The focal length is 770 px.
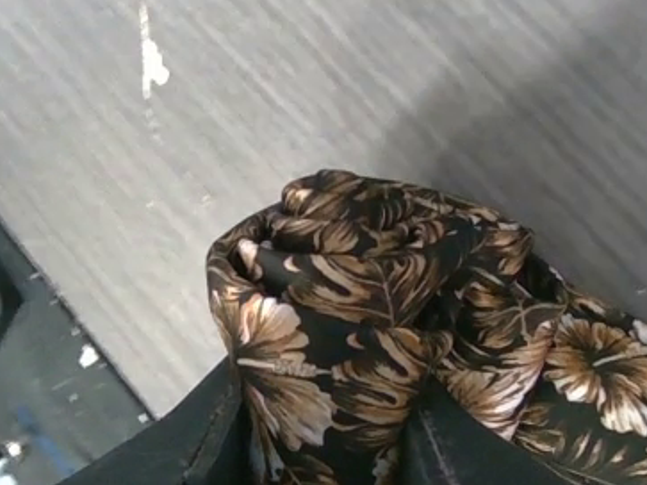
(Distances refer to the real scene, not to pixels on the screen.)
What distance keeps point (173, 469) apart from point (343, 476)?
30 mm

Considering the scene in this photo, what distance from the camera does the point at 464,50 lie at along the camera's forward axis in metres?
0.154

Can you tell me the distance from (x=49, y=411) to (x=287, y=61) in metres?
0.180

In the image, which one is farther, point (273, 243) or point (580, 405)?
point (580, 405)

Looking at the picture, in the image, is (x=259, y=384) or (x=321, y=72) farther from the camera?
(x=321, y=72)

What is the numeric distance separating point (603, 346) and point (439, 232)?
0.043m

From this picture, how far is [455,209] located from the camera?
138mm

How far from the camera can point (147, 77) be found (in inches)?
8.18

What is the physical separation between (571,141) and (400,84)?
1.51 inches

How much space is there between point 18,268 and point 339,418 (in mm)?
200

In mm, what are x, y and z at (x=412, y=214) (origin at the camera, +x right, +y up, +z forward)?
(15, 5, 129)

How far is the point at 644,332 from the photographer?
145 millimetres

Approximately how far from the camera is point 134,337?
0.248 m

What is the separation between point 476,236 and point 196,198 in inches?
3.89

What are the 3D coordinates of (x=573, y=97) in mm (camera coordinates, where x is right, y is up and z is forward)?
(47, 27, 144)

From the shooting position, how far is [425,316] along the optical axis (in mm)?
120

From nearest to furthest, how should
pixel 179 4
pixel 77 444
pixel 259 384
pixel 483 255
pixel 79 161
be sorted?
pixel 259 384 → pixel 483 255 → pixel 179 4 → pixel 79 161 → pixel 77 444

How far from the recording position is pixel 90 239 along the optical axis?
0.804 ft

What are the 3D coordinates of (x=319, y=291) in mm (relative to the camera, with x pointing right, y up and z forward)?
(0, -7, 108)

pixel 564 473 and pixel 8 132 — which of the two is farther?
pixel 8 132

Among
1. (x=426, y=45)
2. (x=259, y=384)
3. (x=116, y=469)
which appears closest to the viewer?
(x=116, y=469)

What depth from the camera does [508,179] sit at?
0.515 feet

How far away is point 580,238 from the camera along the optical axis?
0.152 metres
